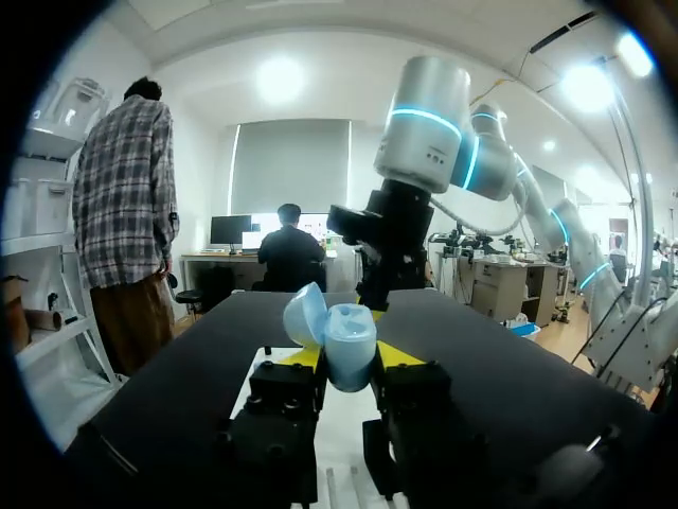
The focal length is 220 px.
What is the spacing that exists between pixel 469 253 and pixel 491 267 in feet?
1.046

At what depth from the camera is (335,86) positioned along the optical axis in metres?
1.819

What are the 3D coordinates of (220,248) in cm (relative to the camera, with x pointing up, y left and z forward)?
(13.3, 158.2, 242.9)

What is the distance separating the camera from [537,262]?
57.18 inches

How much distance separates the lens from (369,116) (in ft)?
8.012

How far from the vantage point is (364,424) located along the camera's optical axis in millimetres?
138

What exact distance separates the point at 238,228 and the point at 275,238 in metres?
0.855

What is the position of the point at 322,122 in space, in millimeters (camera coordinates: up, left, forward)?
(1790, 347, 2511)

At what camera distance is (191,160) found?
1.884 m

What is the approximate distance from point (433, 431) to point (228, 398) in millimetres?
248

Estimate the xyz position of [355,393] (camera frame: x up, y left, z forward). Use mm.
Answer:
(-155, -7, 224)

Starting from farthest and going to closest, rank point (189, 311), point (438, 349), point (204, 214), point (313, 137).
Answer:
point (313, 137) → point (204, 214) → point (189, 311) → point (438, 349)

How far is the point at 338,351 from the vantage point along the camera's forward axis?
3.79 inches

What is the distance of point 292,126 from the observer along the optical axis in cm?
247.9

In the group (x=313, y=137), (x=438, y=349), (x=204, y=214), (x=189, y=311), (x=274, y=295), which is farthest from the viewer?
(x=313, y=137)

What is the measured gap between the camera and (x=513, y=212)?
2.782 metres

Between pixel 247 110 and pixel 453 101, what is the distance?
9.389 ft

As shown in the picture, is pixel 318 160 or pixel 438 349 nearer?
pixel 438 349

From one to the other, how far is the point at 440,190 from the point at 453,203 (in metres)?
2.921

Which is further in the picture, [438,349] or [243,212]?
[243,212]

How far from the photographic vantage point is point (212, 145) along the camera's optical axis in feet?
7.380

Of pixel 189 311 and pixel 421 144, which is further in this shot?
pixel 189 311

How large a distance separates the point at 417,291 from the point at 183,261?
93.38 inches
